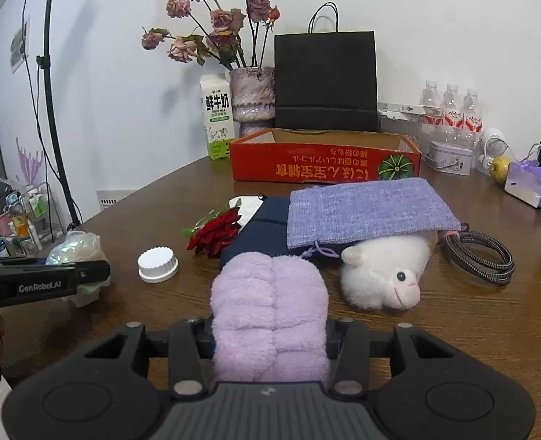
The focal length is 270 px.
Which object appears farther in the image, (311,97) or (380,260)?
(311,97)

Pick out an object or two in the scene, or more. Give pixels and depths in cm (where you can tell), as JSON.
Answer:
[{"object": "white plush lamb", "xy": [386, 273], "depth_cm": 17.0}, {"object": "fluffy lilac plush", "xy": [269, 312], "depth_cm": 9.6}, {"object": "coiled cable", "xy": [478, 252]}, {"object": "purple knit bag", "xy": [368, 207], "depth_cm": 22.2}, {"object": "navy pouch", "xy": [264, 231], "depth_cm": 24.2}]

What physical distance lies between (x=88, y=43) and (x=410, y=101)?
1.297 m

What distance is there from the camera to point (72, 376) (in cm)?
4.6

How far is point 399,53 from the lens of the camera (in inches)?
22.60

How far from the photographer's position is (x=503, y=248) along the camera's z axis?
21.8 centimetres

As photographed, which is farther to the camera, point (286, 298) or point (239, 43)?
point (239, 43)

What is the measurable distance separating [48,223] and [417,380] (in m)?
2.058

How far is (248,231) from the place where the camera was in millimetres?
248

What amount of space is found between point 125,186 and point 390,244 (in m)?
1.174

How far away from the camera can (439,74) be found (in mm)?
556

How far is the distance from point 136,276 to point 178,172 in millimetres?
414

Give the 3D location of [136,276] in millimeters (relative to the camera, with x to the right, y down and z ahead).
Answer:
(-134, 54, 245)

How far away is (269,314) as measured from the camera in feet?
0.313

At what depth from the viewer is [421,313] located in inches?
6.98

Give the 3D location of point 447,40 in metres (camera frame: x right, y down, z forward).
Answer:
(0.476, -0.501, 0.501)

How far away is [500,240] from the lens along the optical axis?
261 mm

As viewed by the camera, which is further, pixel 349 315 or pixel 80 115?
pixel 80 115
